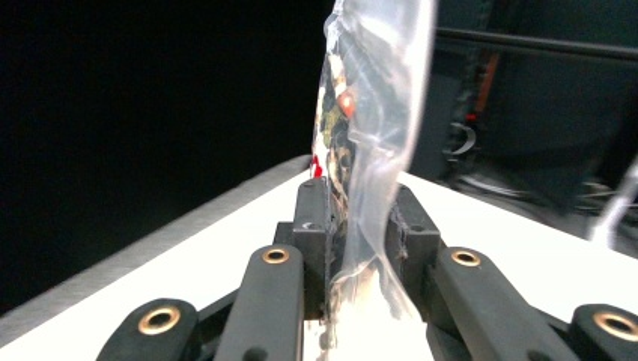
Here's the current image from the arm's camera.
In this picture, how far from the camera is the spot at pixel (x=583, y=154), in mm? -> 1182 mm.
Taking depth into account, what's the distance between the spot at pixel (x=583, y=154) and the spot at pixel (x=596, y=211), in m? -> 0.347 m.
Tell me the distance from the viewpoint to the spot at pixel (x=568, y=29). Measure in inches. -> 42.8 in.
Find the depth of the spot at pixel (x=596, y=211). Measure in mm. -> 1356 mm.
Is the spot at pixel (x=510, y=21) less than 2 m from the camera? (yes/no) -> Yes.
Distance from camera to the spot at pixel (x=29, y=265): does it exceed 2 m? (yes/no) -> No.
